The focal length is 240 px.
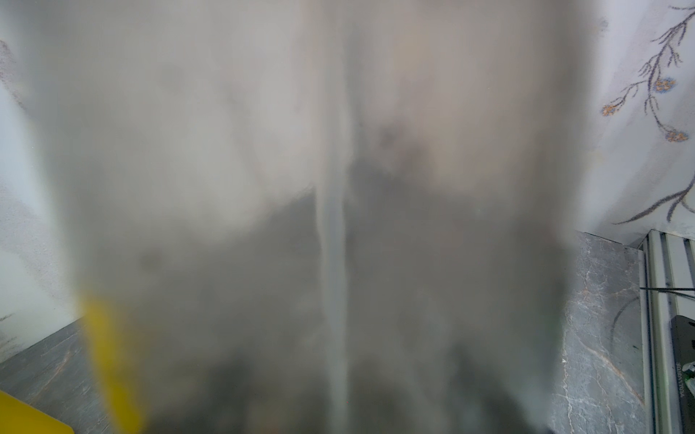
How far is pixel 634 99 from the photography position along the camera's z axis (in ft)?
1.369

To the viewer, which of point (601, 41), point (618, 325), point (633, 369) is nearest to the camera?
point (633, 369)

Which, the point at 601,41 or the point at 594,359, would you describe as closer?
the point at 594,359

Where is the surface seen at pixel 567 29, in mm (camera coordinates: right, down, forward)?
(349, -284, 395)

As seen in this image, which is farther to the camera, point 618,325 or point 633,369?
point 618,325

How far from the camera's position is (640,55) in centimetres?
39.4

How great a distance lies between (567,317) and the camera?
0.374 meters

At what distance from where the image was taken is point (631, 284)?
40.0 centimetres

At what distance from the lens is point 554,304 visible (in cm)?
39.0

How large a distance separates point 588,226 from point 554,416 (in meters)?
0.421

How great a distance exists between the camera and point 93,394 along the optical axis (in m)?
0.308

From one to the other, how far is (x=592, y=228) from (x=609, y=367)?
1.110ft

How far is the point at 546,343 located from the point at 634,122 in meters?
0.403

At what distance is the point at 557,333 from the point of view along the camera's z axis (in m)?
0.359

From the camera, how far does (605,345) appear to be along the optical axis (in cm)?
33.0

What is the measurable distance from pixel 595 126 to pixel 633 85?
0.071 metres

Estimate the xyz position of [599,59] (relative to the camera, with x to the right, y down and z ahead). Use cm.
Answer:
(42.8, -25.4, 42.1)

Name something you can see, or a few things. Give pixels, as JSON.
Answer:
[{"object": "smoky grey spray bottle", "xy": [262, 225]}]
